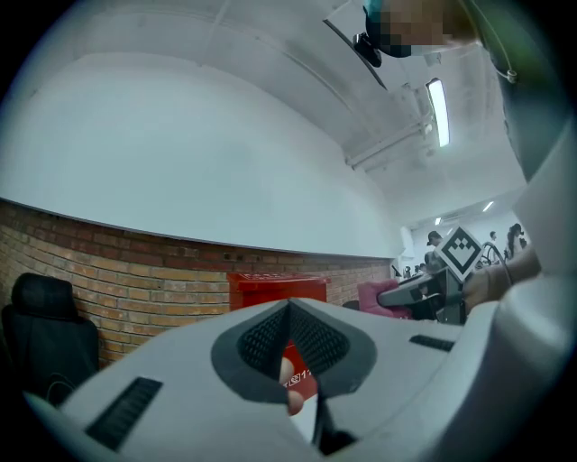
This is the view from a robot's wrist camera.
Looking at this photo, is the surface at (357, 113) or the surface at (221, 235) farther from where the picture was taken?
the surface at (357, 113)
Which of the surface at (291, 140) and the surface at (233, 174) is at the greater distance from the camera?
the surface at (291, 140)
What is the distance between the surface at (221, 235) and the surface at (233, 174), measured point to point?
approximately 361mm
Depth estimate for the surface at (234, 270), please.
approximately 743mm
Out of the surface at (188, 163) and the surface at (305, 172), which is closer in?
the surface at (188, 163)
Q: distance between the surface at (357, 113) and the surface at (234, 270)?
approximately 2403mm
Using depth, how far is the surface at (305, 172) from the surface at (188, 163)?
approximately 883mm
